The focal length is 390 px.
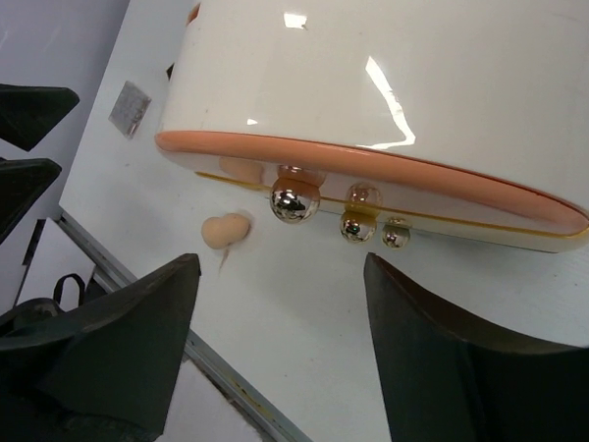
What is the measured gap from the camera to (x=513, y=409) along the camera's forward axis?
2.09 inches

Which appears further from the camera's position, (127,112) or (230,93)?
(127,112)

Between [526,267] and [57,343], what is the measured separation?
1.063ft

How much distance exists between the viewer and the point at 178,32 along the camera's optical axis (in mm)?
565

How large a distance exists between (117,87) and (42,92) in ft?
1.238

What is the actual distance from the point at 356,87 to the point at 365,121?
0.037 feet

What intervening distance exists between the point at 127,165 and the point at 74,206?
0.514ft

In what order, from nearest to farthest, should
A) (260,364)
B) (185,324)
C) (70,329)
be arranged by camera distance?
(70,329) → (185,324) → (260,364)

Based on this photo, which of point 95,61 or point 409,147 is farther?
point 95,61

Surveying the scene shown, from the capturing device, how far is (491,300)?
12.21 inches

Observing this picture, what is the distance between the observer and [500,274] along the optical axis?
309mm

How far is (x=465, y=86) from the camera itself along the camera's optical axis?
11.4 cm

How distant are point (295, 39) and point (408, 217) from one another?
113 millimetres

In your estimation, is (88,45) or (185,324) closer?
(185,324)

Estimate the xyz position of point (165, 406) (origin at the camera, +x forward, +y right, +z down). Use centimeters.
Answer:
(11.3, -3.8, 5.5)

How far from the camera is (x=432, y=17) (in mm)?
118

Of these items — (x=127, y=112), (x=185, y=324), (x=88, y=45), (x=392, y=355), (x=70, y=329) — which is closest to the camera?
(x=70, y=329)

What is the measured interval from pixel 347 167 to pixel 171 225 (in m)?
0.447

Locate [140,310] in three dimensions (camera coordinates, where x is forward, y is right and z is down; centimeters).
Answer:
(9.5, -3.8, 2.2)

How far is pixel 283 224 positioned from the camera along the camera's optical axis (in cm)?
42.8

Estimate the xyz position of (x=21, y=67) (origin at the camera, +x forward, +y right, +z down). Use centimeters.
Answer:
(60.0, -42.8, -24.1)

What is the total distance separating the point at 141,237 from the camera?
56.0 centimetres

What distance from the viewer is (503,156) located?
0.113 metres
